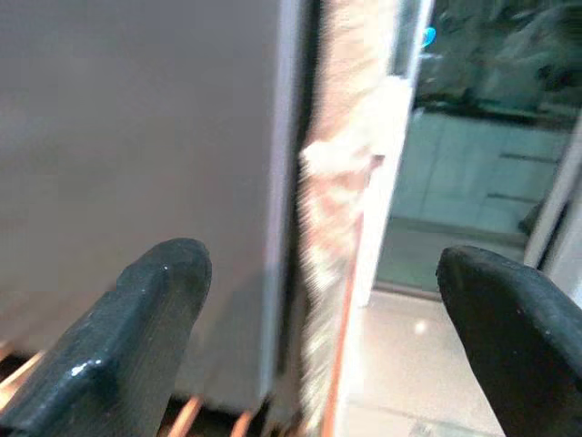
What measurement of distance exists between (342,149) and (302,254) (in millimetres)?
68

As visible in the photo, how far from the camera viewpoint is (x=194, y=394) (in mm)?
315

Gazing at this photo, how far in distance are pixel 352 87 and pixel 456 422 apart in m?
1.044

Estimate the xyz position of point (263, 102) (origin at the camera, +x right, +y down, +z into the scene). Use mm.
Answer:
(-16, -61, 197)

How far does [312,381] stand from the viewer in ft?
0.866

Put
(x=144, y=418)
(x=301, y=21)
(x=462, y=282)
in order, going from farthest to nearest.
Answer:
(x=301, y=21) > (x=462, y=282) > (x=144, y=418)

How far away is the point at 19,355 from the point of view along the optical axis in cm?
35.7

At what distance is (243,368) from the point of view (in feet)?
0.934

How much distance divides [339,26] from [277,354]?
0.214 m

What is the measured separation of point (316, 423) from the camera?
0.965 ft

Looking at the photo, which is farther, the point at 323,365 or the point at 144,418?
the point at 323,365

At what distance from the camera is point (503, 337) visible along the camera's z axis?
0.072 meters

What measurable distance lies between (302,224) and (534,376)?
6.49 inches

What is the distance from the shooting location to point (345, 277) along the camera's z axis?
26.3 cm

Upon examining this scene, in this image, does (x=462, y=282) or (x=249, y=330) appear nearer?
(x=462, y=282)

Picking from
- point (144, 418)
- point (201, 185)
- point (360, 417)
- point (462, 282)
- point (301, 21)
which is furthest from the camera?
point (360, 417)

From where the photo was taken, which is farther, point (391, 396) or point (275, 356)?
point (391, 396)

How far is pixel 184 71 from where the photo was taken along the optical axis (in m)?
0.199

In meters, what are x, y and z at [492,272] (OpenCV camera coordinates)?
(0.041, 0.011, 0.077)

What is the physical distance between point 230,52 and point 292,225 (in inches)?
3.96

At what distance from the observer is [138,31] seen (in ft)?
0.640

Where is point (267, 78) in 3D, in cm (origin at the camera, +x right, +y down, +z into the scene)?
(-1.4, -7.2, 19.1)

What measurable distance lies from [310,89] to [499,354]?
0.517 feet
